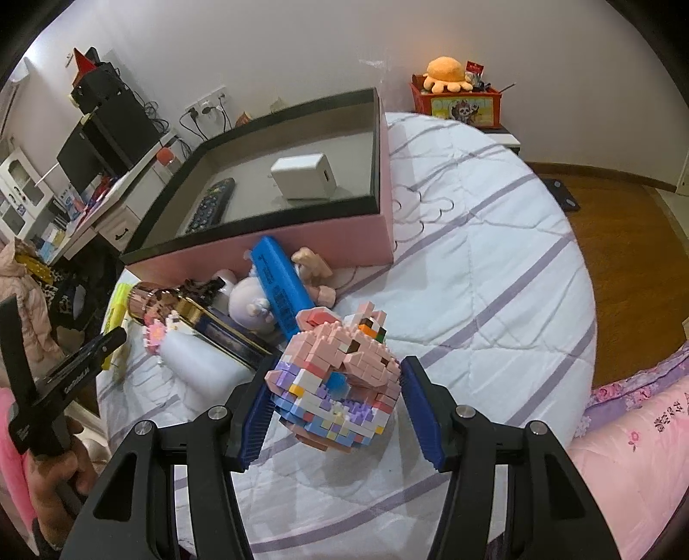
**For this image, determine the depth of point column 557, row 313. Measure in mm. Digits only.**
126

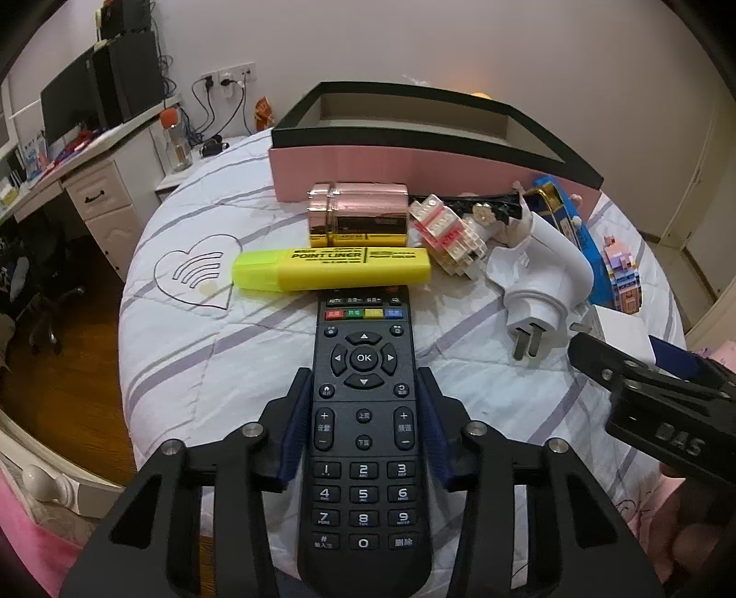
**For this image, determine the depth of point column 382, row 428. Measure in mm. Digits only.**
100

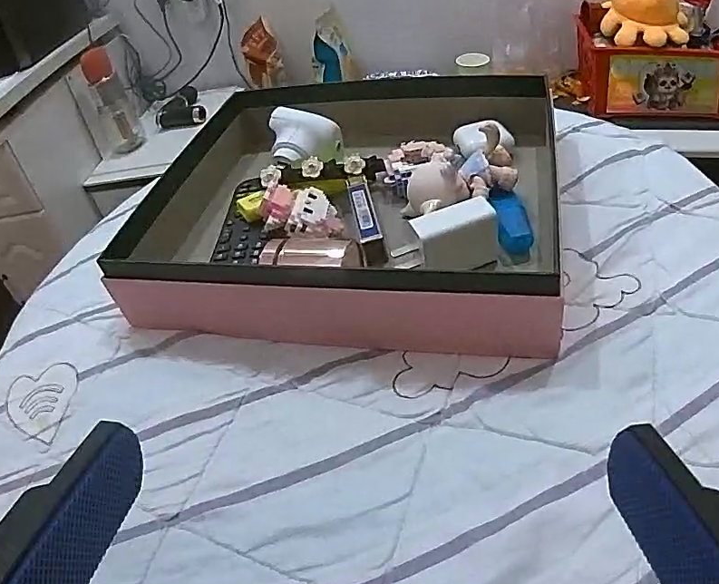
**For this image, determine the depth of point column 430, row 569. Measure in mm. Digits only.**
220

